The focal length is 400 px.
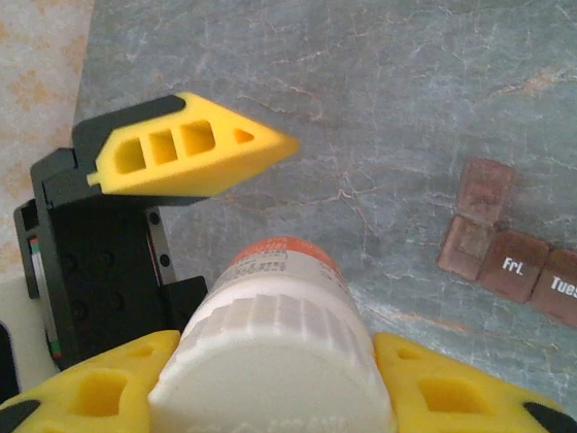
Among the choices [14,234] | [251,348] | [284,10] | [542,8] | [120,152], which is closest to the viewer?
[251,348]

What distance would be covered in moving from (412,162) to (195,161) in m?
0.209

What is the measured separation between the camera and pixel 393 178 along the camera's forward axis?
0.995ft

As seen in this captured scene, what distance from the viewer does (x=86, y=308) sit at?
5.49 inches

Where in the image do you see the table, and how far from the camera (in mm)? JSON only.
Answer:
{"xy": [409, 64], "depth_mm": 290}

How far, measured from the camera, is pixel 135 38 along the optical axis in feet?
1.561

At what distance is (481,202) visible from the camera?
24.5 cm

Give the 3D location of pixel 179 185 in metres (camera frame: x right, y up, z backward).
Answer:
(-0.036, 0.011, -0.133)

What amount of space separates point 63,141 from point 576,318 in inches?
27.47

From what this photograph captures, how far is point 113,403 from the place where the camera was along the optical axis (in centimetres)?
6.6

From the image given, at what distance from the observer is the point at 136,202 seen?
0.479ft

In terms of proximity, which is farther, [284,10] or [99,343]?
[284,10]

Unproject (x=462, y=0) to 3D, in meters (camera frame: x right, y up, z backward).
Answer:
(0.116, 0.145, -0.267)

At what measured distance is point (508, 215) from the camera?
26.1 centimetres

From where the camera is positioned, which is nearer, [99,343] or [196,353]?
[196,353]

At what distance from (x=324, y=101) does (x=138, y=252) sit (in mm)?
220

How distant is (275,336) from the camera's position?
62mm

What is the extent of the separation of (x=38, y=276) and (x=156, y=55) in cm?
38.2
